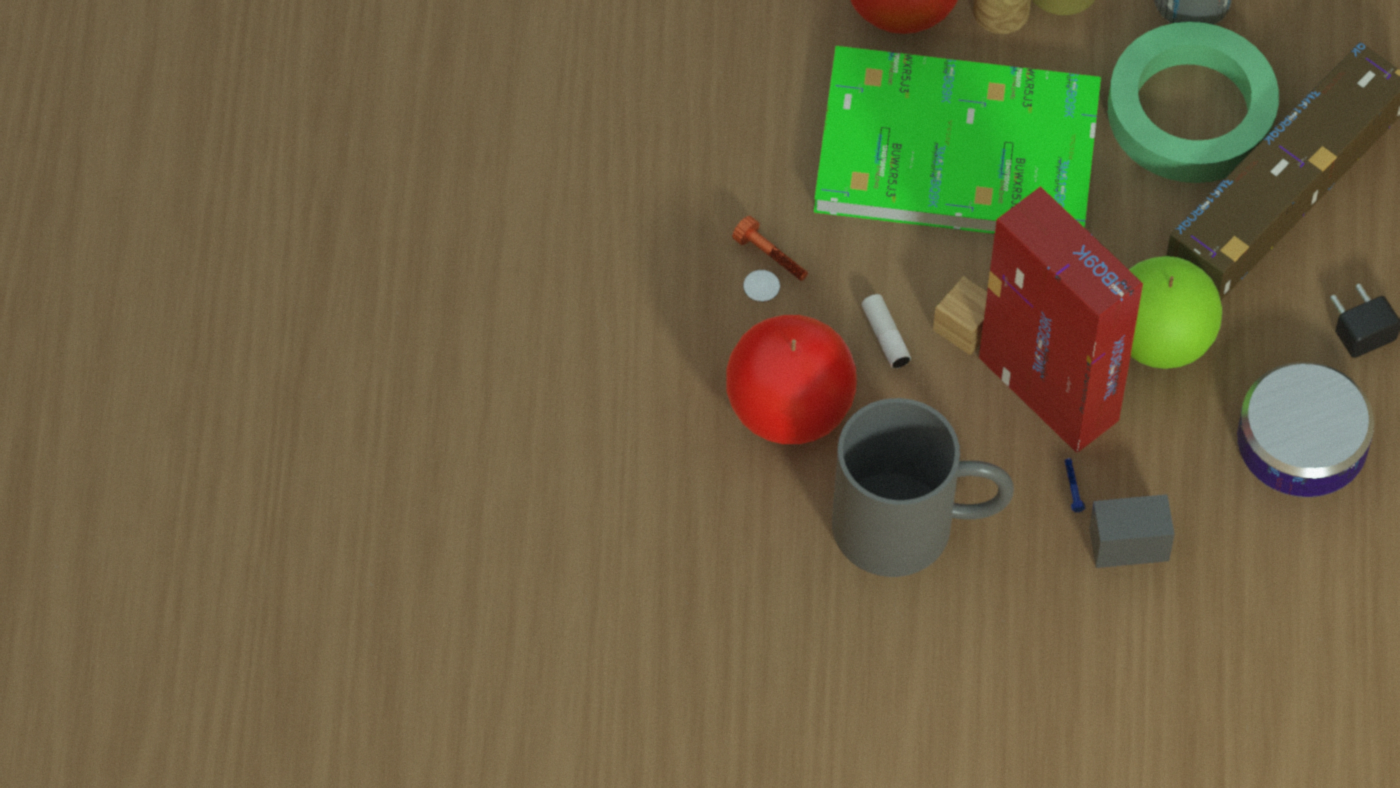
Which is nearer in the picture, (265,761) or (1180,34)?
(265,761)

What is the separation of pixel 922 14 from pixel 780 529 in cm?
38.0

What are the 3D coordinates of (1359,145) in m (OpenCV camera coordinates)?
(0.436, -0.164, 3.565)

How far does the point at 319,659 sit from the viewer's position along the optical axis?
338.8 centimetres

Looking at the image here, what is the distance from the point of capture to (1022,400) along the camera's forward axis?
3.489 metres

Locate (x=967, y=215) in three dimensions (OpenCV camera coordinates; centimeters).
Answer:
(17.6, -11.7, 353.9)

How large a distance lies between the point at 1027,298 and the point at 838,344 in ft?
0.423

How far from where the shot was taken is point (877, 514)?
3.357 metres

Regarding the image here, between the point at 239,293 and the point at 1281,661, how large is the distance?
0.717 m

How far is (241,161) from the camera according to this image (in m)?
3.569

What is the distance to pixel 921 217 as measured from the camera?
354.9 cm

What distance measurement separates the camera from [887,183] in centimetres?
355.0

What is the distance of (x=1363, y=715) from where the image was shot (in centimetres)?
338.2

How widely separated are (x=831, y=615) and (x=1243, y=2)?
549 mm

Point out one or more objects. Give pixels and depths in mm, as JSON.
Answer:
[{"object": "block", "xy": [962, 315], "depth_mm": 3486}]

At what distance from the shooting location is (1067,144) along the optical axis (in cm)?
356.7
